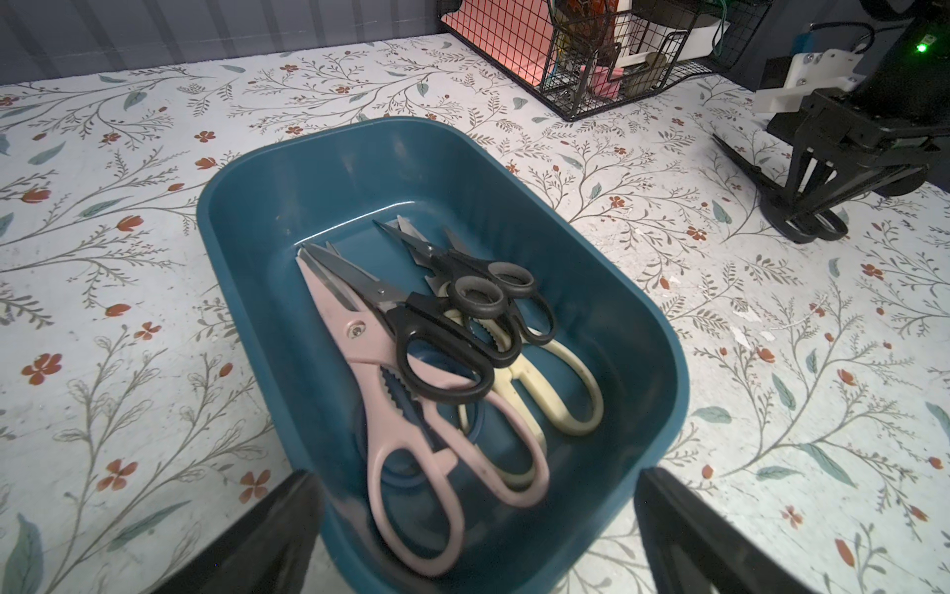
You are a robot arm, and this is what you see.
- required lateral move for the pink scissors near column 364, row 341: left
- fingers to the black-handled scissors near column 413, row 314 forward along the tool axis: 10.1 cm
- the black-handled scissors near column 413, row 314 lateral offset from jaws: left: 3.4 cm
- the pink scissors near column 364, row 341 depth along approach from fingertips: 9.4 cm
